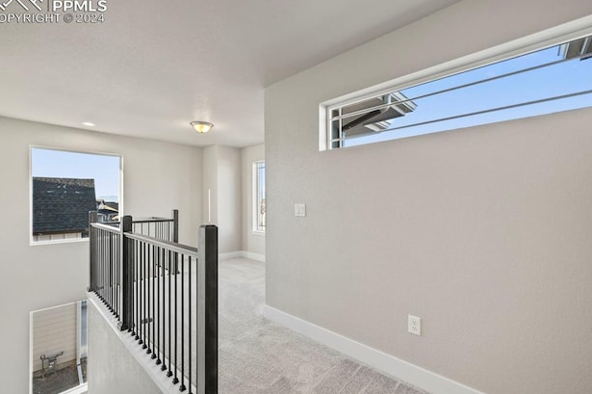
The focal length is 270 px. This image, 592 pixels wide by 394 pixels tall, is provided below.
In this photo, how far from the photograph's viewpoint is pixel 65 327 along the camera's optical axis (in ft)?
16.1

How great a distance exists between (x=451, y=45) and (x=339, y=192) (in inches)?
48.9

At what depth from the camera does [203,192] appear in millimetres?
6203

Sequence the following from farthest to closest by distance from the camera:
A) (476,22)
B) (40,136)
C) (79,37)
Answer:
(40,136), (79,37), (476,22)

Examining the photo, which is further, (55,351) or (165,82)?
(55,351)

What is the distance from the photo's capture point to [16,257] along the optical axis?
3944mm

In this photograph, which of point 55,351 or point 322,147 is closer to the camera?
point 322,147

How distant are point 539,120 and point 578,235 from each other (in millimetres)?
600

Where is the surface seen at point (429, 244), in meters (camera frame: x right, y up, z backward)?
(0.88, -0.31, -1.80)

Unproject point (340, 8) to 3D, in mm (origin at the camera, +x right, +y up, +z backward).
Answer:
(282, 1200, -1722)

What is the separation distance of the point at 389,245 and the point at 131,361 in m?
2.20

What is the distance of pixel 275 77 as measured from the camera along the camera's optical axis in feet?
8.82

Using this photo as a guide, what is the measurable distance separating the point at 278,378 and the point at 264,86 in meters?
2.65

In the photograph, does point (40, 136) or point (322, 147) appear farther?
point (40, 136)

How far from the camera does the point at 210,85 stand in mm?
2844

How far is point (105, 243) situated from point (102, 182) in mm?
2513

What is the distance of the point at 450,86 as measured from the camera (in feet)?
5.95

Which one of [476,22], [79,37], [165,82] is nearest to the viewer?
[476,22]

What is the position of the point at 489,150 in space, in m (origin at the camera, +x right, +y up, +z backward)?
(1.11, 0.27, -1.57)

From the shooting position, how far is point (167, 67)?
2.47 metres

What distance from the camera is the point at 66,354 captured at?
16.9 feet

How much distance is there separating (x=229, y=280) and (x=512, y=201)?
12.3 feet

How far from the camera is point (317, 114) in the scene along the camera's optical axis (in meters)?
2.45
